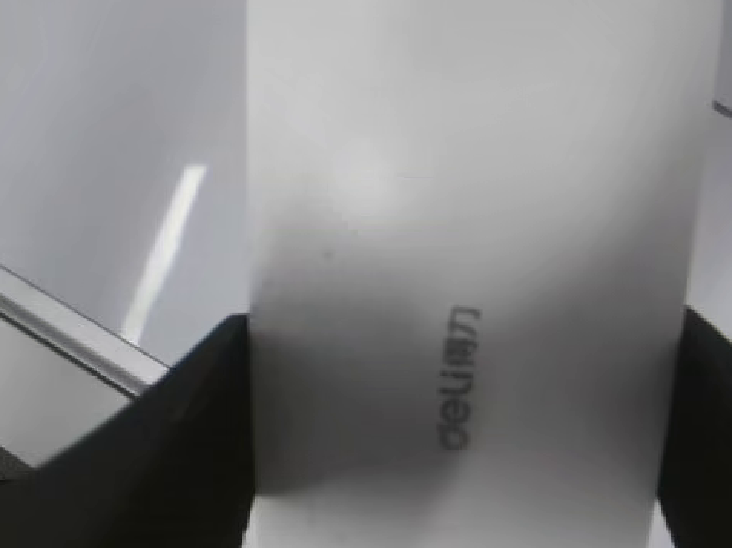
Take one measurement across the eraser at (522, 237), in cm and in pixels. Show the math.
Real size ≈ 6.3 cm
Endpoints: (252, 234), (691, 239)
Size in pixels = √((691 - 252)² + (239 - 234)²) = 439 px
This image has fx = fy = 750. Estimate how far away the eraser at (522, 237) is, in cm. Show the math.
Depth = focal length · real size / size in pixels = 750 · 6.3 / 439 = 10.8 cm
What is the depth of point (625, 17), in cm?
10.3
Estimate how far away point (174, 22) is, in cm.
30.0
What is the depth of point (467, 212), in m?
0.11
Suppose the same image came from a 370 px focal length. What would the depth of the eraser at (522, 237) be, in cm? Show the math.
Depth = focal length · real size / size in pixels = 370 · 6.3 / 439 = 5.3 cm
